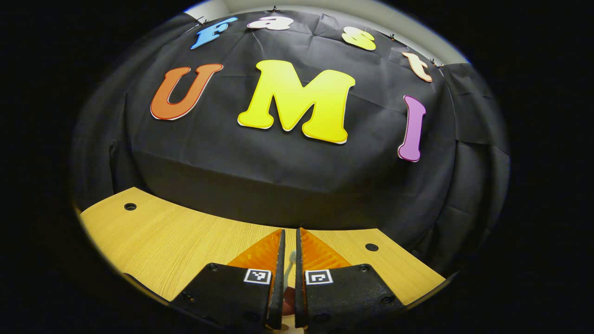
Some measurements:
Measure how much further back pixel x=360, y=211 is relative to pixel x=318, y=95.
roughly 9.5 centimetres
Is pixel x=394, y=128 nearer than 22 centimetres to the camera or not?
nope
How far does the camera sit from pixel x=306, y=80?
roughly 39.3 centimetres
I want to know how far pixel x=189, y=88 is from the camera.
roughly 35.4 centimetres
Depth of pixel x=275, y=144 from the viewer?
roughly 41.1 centimetres
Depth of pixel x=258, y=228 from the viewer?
roughly 40.4 centimetres
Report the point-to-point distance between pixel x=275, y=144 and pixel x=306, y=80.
roughly 25.5 centimetres
